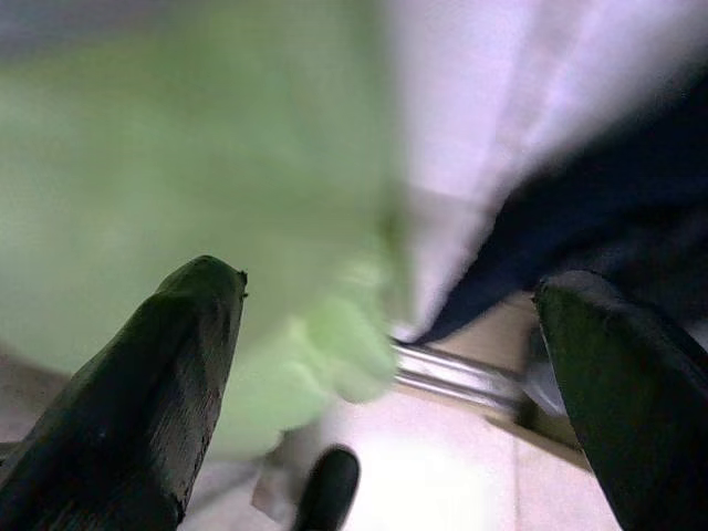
Q: The spot at 211,347 or the shiny metal rail @ 454,373, which one's closer?
A: the spot at 211,347
Q: The spot at 676,346 or the spot at 457,386, which one's closer?
A: the spot at 676,346
Q: The spot at 540,471 or the spot at 195,433, which one's closer?
A: the spot at 195,433
Q: What is the distance between the camera and the spot at 190,446?
A: approx. 0.076 m
